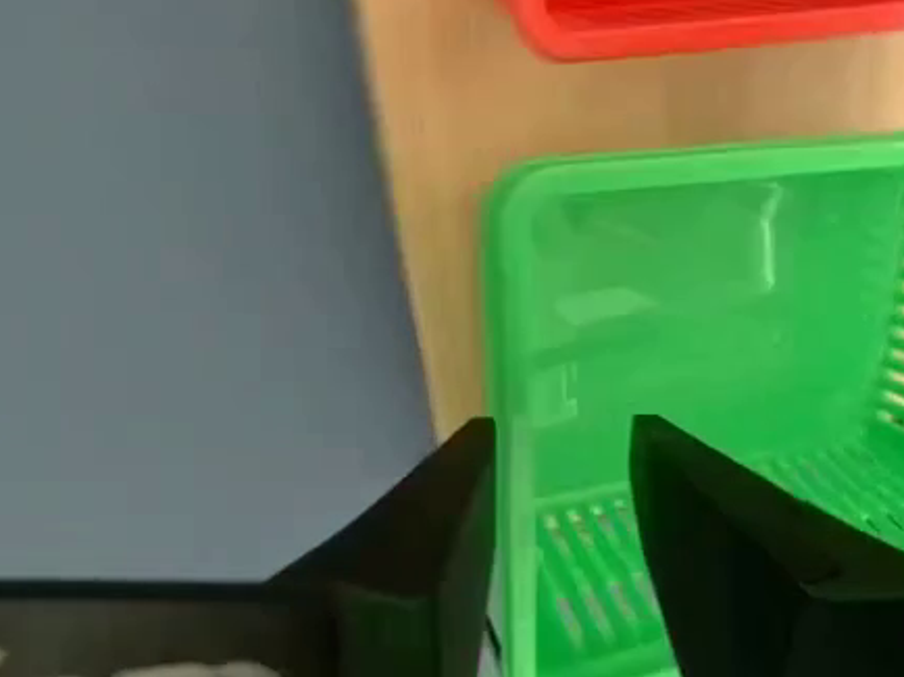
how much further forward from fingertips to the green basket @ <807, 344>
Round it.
4in
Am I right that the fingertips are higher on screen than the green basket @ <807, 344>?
no
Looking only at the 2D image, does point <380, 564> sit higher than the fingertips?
no
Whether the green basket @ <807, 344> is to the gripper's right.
yes
